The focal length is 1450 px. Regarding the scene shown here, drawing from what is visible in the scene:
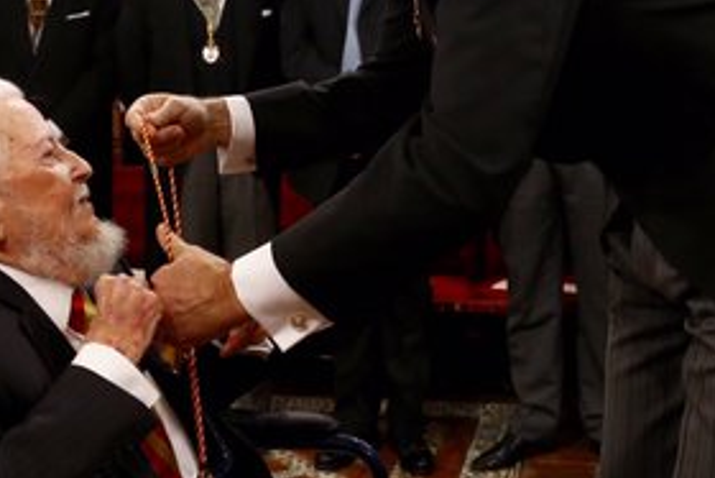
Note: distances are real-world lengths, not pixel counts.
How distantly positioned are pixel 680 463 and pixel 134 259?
4.54m

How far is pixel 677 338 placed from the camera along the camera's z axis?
1.75 meters

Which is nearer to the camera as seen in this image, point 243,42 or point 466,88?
point 466,88

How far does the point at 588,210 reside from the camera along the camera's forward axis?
13.2ft

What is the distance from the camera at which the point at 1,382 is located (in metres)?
1.68

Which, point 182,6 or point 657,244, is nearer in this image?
point 657,244

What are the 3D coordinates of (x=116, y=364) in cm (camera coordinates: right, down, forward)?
(-27, 14, 165)

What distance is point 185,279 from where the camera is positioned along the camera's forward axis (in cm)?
158

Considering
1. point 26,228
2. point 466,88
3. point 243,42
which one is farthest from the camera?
point 243,42

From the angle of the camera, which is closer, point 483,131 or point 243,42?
point 483,131

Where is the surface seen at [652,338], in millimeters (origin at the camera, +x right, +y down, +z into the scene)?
(351, 118, 1768)

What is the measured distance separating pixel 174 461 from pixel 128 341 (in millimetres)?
308

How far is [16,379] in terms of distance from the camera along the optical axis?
1.70 meters

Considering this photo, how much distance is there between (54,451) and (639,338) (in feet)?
2.31

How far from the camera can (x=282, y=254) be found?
4.92 feet

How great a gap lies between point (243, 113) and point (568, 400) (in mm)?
2915

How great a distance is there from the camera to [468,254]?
4.72 m

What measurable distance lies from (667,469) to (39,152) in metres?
0.90

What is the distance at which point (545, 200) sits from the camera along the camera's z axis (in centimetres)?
405

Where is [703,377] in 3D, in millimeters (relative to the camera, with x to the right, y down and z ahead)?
(372, 147, 1603)

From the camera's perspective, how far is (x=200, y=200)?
14.0ft

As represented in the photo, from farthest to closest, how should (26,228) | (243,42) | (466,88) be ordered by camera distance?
1. (243,42)
2. (26,228)
3. (466,88)

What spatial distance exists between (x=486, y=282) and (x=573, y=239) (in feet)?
2.04
